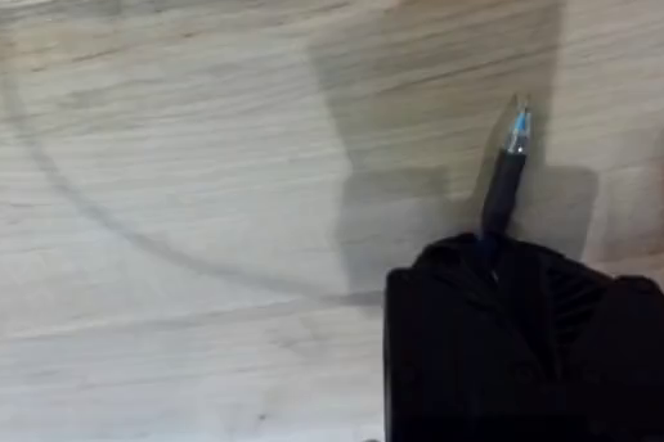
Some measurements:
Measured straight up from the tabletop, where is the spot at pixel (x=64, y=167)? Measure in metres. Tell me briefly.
The spot at pixel (x=64, y=167) is 0.000 m above the tabletop.

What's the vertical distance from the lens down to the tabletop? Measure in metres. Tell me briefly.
The lens's height over the tabletop is 0.178 m.

